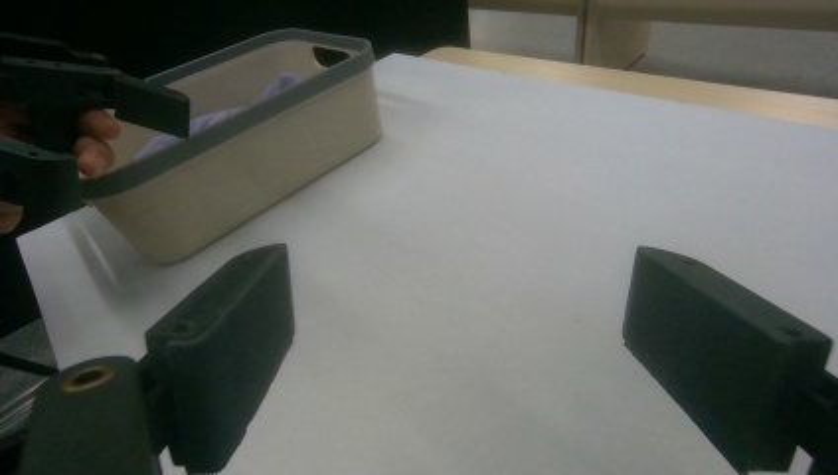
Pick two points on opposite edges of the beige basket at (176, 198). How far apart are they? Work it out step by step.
True span ≈ 25.0 cm
Opposite edges: (99, 211), (369, 46)
Span in pixels = √((369 - 99)² + (211 - 46)²) = 316 px
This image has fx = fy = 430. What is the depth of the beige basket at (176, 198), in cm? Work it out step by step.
Depth = focal length · true span / span in pixels = 430 · 25.0 / 316 = 34.0 cm
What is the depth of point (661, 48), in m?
2.133
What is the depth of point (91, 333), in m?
0.297
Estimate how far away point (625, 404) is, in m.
0.201
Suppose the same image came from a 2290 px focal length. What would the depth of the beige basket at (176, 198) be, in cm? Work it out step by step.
Depth = focal length · true span / span in pixels = 2290 · 25.0 / 316 = 181.2 cm
